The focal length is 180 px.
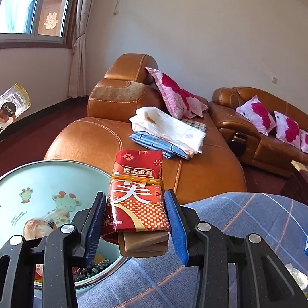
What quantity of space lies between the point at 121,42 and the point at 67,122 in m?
1.358

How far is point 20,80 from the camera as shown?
1.232 m

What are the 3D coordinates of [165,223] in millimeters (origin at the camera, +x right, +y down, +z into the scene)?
(8, 41, 100)

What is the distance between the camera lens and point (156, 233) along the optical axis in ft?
0.321

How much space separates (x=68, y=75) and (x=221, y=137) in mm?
2048

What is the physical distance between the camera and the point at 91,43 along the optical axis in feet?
6.875

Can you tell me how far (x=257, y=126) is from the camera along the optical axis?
1.691 meters

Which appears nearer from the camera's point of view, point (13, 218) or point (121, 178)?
point (121, 178)

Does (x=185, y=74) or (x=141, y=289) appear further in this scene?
(x=185, y=74)

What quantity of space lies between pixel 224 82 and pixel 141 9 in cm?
154.8

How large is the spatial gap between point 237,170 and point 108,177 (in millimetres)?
750

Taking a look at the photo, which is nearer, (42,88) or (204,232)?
(204,232)

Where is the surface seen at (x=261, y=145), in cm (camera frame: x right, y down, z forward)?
(109.1, -8.0, 155.5)

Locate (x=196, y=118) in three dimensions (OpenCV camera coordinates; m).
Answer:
(0.396, -0.322, 1.574)

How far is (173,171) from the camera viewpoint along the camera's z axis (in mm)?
744

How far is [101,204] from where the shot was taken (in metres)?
0.099

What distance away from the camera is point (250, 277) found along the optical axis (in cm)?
4.7

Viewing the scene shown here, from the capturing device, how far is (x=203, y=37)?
196.5cm

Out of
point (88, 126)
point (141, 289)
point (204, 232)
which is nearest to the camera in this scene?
point (204, 232)

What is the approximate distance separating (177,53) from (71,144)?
2032mm

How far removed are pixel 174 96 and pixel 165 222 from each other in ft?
4.196

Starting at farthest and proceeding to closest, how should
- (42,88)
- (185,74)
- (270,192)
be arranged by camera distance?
(185,74) → (42,88) → (270,192)

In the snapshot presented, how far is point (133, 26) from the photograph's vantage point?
6.465ft
